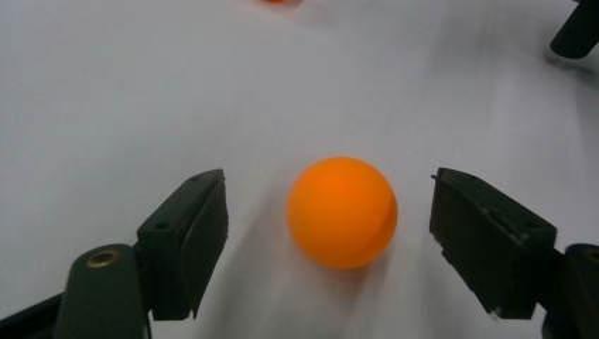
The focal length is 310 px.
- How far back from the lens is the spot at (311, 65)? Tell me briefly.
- The estimated depth of the spot at (311, 65) from the camera is 0.20m.
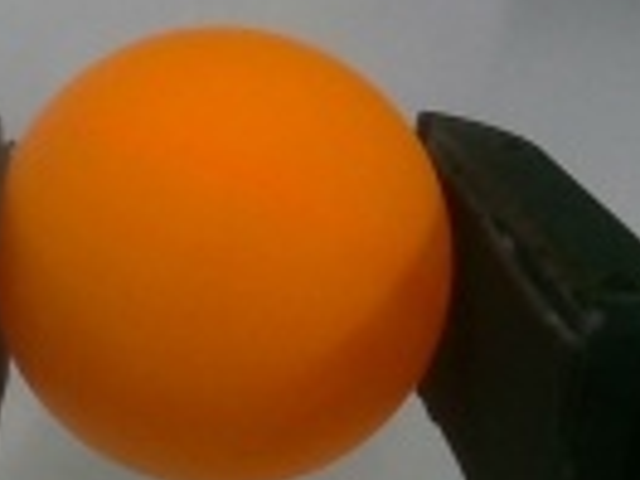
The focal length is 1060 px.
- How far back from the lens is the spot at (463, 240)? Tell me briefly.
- The estimated depth of the spot at (463, 240) from the camera is 0.08m.
